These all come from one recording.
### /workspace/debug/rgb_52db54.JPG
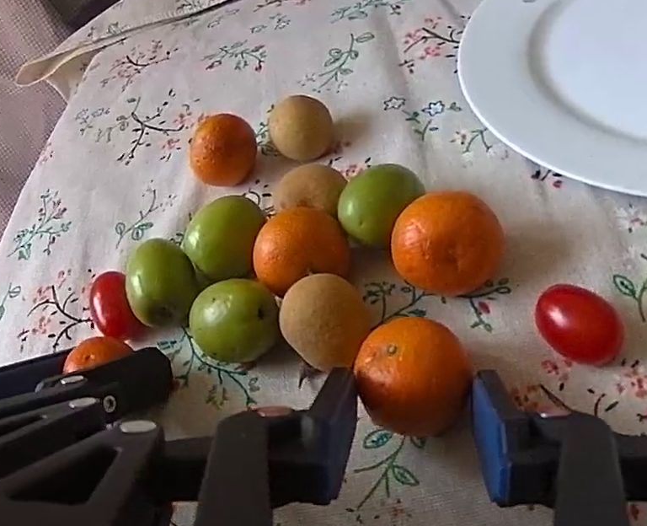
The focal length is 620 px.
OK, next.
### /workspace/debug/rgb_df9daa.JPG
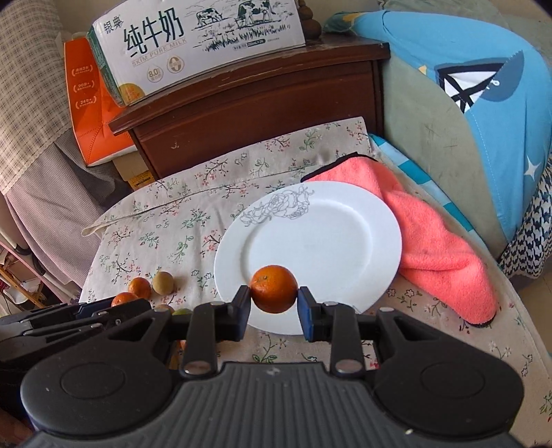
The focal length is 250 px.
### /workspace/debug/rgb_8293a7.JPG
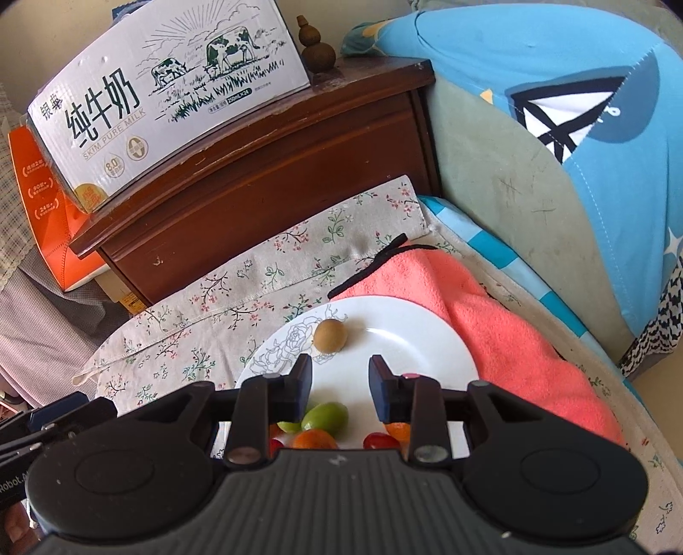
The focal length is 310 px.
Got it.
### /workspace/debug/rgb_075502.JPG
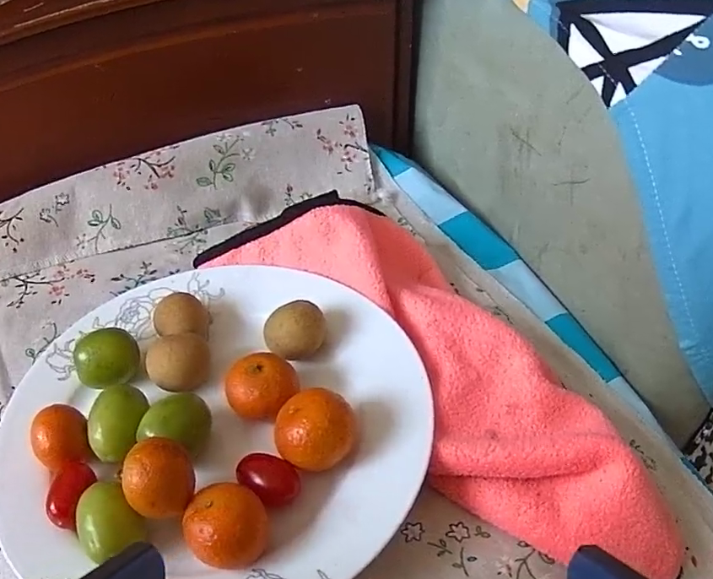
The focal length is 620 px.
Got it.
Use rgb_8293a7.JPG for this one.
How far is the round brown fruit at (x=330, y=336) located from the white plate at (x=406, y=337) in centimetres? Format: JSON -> {"estimate_cm": 6.0}
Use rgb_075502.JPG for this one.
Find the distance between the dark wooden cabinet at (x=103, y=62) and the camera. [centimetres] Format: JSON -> {"estimate_cm": 37.1}
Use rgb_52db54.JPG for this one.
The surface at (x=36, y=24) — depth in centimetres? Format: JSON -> {"estimate_cm": 52.2}
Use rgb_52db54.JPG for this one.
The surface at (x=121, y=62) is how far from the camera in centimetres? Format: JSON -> {"estimate_cm": 40.4}
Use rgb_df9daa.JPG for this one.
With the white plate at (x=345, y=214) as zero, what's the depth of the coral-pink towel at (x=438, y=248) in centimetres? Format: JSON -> {"estimate_cm": -7.6}
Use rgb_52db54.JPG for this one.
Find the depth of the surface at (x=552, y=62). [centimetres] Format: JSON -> {"estimate_cm": 24.4}
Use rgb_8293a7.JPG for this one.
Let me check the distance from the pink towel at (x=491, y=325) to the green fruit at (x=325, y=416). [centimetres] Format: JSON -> {"estimate_cm": 13.6}
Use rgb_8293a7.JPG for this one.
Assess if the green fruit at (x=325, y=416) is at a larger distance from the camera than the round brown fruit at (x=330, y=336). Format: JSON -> {"estimate": false}
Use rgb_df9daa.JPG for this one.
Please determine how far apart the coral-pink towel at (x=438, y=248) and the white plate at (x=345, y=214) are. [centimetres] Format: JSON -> {"estimate_cm": 11.5}
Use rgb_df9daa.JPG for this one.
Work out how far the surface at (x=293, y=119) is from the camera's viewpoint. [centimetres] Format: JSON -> {"estimate_cm": 40.6}
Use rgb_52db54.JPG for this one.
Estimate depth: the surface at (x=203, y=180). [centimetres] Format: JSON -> {"estimate_cm": 26.7}
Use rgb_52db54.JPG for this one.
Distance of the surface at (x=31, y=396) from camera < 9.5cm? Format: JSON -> {"estimate": false}
